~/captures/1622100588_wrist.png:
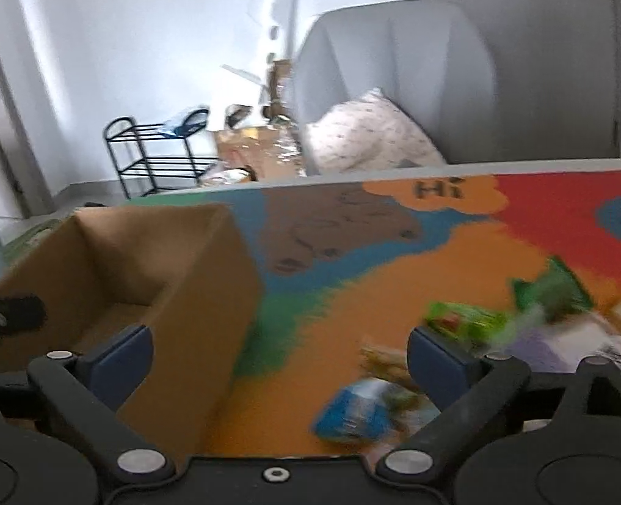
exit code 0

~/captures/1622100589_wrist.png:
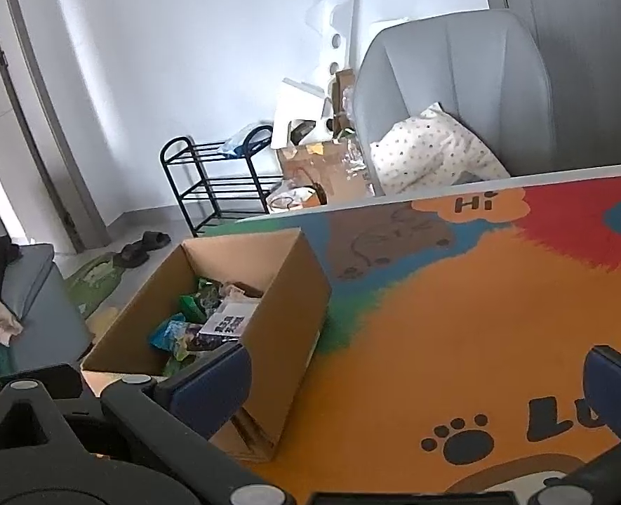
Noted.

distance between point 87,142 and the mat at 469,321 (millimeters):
2990
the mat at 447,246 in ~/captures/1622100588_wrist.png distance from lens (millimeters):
399
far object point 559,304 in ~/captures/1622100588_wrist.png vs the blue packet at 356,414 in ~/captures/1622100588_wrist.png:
point 559,304 in ~/captures/1622100588_wrist.png
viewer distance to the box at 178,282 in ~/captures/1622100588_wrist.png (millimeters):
245
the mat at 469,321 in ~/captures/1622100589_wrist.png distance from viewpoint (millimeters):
470
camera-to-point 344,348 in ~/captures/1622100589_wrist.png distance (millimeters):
500
